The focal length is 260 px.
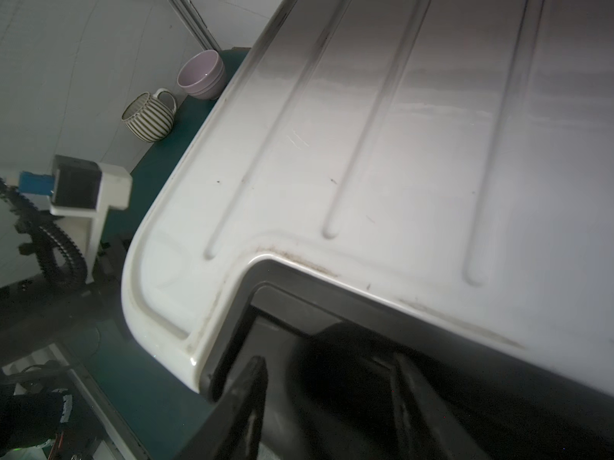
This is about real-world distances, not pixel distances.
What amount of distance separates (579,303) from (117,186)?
11.53 inches

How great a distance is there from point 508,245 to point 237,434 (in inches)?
4.02

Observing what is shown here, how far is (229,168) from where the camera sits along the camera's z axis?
152 millimetres

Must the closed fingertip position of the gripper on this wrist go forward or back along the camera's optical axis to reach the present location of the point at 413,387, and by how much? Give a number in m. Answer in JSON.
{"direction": "back", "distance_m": 0.023}

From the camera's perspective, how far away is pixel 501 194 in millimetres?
96

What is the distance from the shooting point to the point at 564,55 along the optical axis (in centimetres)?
10.9

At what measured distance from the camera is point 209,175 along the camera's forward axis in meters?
0.156

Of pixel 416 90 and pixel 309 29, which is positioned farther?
pixel 309 29

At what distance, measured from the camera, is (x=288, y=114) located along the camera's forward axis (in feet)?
0.506

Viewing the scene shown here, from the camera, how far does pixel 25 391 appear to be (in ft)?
1.296

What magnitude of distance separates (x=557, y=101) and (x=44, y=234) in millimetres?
346

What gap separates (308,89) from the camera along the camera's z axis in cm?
15.7

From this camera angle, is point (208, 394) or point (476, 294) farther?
point (208, 394)

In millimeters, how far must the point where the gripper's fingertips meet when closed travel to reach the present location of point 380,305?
33

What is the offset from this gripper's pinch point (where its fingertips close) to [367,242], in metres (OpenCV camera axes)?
(0.021, -0.045, 0.012)

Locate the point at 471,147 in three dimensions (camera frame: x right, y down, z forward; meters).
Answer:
(0.070, -0.033, 0.107)

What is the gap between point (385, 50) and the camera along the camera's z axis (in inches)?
5.84

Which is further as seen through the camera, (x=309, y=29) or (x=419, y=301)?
(x=309, y=29)

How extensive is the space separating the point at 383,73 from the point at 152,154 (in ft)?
2.178

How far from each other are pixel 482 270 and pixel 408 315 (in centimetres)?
3.0

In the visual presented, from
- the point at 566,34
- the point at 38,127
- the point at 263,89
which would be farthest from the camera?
the point at 38,127

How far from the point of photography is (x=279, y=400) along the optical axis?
10.5 cm

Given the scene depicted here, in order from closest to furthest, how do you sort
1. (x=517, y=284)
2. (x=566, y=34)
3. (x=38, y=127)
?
1. (x=517, y=284)
2. (x=566, y=34)
3. (x=38, y=127)

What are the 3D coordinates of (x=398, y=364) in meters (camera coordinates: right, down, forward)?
(0.030, 0.041, 0.082)

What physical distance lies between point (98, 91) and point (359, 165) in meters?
0.729

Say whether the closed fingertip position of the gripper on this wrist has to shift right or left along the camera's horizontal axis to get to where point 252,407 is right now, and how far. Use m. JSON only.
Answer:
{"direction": "left", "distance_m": 0.020}

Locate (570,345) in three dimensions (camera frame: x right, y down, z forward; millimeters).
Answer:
(80, 33, 75)
